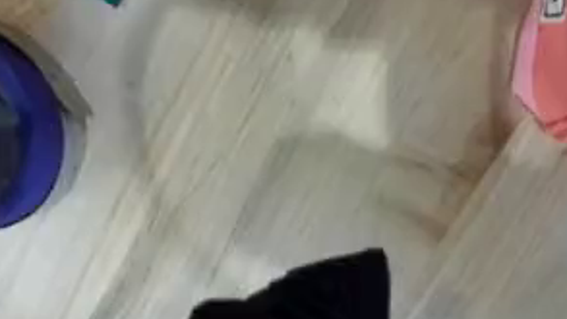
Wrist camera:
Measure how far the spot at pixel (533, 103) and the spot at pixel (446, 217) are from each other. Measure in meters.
0.076 m
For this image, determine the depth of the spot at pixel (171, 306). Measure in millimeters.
391 mm
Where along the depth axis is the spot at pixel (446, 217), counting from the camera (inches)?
14.3 in
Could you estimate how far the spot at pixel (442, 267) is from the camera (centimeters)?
36.8 cm
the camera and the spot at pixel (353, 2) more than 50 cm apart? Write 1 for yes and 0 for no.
0
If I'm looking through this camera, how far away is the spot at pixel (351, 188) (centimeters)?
36.9 cm
